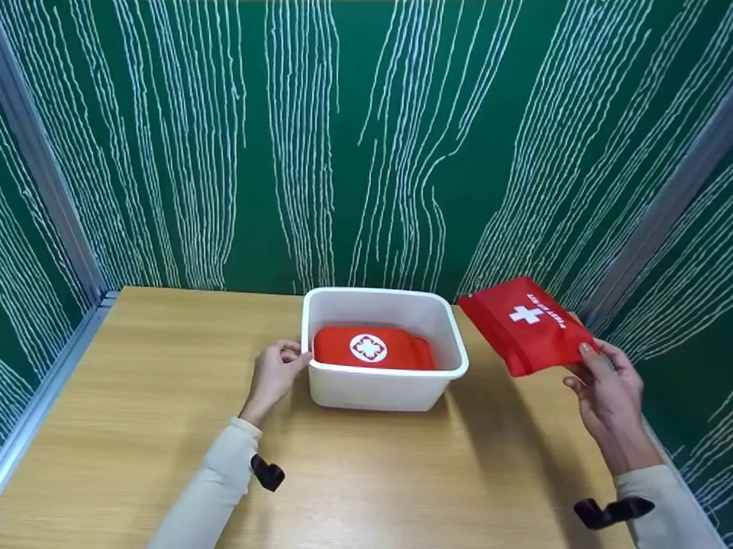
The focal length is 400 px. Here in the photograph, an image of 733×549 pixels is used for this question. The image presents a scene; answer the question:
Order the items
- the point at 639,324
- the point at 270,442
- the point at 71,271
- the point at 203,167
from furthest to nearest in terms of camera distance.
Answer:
1. the point at 639,324
2. the point at 71,271
3. the point at 203,167
4. the point at 270,442

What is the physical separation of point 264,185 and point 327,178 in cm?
12.6

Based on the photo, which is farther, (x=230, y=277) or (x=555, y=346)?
(x=230, y=277)

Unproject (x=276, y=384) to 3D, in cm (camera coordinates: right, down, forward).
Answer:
(-13.0, 15.9, 56.5)

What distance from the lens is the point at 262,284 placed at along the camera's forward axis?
0.949m

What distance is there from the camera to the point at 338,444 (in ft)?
2.298

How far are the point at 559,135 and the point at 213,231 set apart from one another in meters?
0.688

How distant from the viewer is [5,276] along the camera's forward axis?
0.636 metres

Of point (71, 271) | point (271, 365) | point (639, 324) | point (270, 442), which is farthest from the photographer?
point (639, 324)

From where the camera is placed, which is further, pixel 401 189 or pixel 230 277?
pixel 230 277

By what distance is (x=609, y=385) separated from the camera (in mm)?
571

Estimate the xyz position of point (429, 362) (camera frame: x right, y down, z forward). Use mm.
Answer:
(121, 173, 819)

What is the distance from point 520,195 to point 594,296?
1.161ft

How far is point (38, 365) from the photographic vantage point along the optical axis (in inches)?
29.08

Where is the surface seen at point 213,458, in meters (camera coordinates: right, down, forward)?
(-0.192, 0.232, 0.482)

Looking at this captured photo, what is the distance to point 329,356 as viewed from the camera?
0.721 metres

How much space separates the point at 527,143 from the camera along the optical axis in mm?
773

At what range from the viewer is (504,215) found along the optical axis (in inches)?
34.32

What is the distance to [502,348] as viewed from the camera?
0.634 m

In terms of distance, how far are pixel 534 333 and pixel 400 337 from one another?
244 millimetres

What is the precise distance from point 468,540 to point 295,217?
63.0 centimetres

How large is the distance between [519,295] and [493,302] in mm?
44

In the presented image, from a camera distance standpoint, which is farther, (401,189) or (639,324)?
(639,324)
